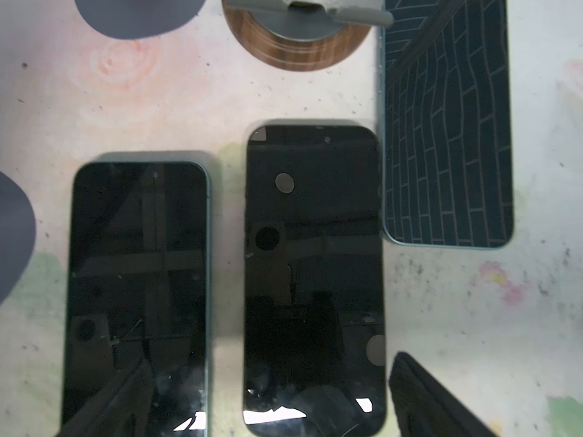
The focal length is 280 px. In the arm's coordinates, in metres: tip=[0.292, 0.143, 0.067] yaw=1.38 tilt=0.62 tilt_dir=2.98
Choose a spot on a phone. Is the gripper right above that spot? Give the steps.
Phone: at (314, 371)
Going straight down, the gripper lands at: (265, 328)
Gap right in the image ≈ 0.024 m
Gap up in the image ≈ -0.020 m
Image right, in the arm's axes = (cos(yaw), sin(yaw)) = (cos(1.38), sin(1.38)) = (0.190, 0.982)
Image up, in the arm's axes = (-sin(yaw), cos(yaw)) = (-0.982, 0.190)
Move = gap right · image right + gap up · image up = 0.024 · (0.190, 0.982) + (-0.020) · (-0.982, 0.190) = (0.024, 0.020) m
Goal = tip + move = (0.292, 0.143) + (0.024, 0.020) = (0.316, 0.163) m
Distance to move = √(0.024² + 0.020²) = 0.031 m
Lined up (within 0.02 m)? 0.031 ≥ 0.02, so no
